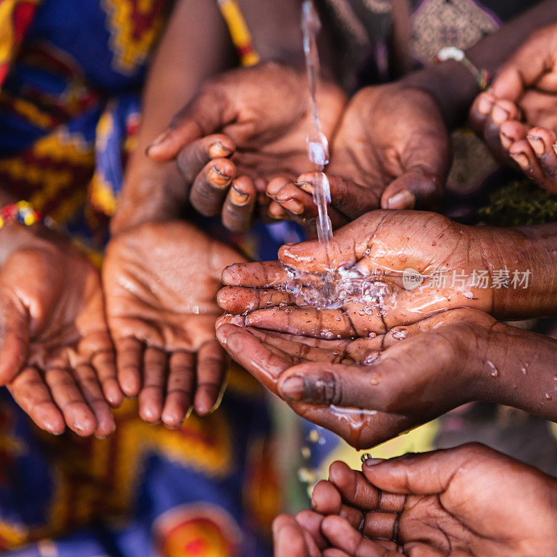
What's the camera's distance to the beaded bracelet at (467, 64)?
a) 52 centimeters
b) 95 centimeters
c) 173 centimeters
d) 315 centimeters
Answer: a
